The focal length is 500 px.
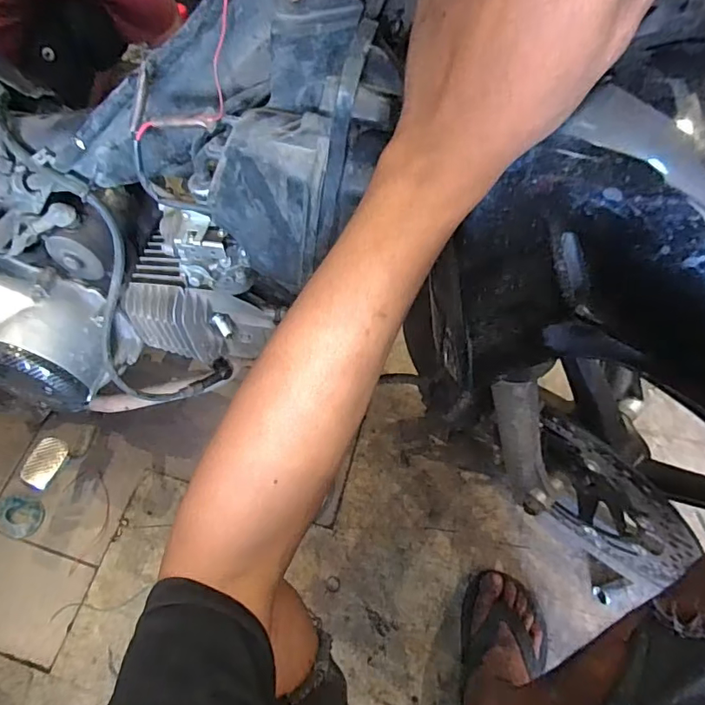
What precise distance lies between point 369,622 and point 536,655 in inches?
8.66

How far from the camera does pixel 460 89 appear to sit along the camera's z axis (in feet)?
0.69

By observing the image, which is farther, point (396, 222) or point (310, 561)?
point (310, 561)

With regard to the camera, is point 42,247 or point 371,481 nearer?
point 42,247

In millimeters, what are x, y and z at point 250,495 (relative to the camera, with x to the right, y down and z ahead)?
(-51, 70, 237)

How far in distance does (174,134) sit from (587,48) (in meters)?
0.29

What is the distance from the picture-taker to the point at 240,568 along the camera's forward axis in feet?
0.79

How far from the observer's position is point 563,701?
19.65 inches

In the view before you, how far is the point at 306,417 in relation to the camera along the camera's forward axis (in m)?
0.24

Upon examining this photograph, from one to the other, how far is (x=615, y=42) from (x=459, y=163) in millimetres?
67

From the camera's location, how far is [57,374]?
0.48 m

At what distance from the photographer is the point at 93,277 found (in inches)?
19.18

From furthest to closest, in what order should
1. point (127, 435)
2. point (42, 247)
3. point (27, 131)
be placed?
point (127, 435) → point (42, 247) → point (27, 131)

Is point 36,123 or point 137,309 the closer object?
point 36,123

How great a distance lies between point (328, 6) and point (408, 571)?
0.71 m

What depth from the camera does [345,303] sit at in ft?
0.76

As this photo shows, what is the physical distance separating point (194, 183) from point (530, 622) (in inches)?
27.63

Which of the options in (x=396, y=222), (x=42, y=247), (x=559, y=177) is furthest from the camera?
(x=42, y=247)

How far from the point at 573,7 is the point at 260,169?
17.0cm

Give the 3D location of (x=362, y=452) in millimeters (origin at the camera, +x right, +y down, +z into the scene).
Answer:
(12, 172, 845)

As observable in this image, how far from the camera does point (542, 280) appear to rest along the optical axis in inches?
11.37

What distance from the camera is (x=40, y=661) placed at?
639 millimetres

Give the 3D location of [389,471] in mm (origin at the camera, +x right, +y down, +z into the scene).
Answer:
(55, 197, 827)
